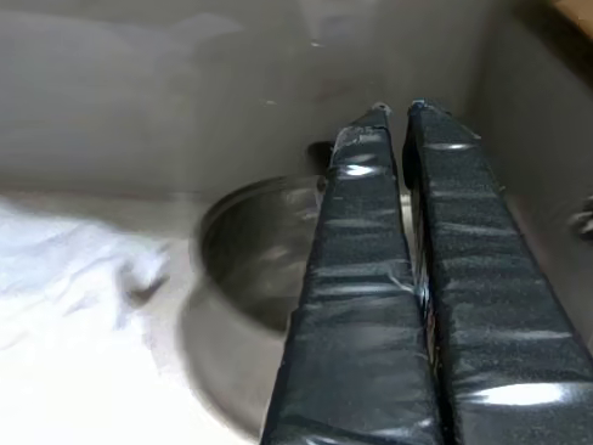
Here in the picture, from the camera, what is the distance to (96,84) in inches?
29.33

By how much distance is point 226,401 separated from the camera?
23.74 inches

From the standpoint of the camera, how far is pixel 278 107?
2.540ft

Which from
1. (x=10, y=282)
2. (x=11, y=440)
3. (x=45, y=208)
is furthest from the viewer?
(x=45, y=208)

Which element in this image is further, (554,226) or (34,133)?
(34,133)

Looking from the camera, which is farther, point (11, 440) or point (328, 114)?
point (328, 114)

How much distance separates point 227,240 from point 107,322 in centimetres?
11.9

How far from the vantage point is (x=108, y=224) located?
0.745 m

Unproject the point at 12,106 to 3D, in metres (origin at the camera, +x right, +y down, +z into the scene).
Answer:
(-0.270, -0.112, 0.750)

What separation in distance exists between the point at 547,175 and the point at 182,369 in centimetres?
33.1

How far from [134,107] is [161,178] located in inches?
3.18

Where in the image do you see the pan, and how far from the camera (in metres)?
[249,276], 0.680 metres

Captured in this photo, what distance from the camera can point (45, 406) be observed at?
0.583 meters

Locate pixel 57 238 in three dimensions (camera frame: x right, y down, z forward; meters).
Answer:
(-0.215, 0.013, 0.717)

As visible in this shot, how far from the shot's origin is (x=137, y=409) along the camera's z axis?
0.597m

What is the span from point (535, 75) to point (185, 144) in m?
0.349

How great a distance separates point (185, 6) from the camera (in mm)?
712

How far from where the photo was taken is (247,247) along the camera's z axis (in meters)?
0.677
